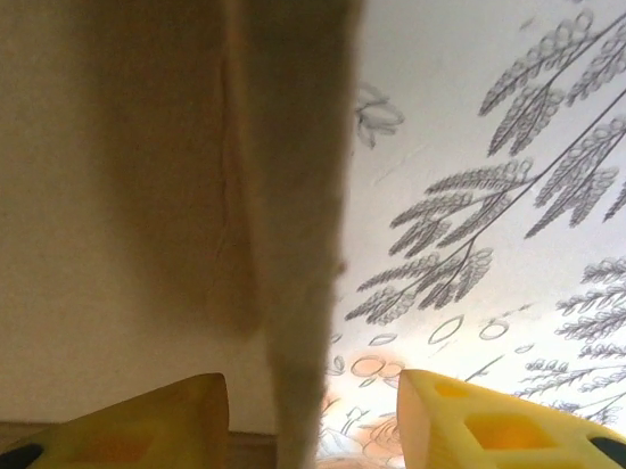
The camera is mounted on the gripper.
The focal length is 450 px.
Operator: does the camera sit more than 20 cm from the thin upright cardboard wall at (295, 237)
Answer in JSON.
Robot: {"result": false}
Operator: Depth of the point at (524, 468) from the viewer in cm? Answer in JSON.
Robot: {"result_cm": 5.9}
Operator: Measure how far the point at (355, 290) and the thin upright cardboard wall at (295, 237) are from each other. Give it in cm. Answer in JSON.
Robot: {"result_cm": 2.1}
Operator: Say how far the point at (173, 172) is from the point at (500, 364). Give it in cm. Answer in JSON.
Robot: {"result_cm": 9.3}
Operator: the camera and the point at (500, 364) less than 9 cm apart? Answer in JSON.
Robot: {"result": false}
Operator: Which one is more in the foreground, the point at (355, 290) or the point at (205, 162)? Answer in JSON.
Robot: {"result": "point at (205, 162)"}
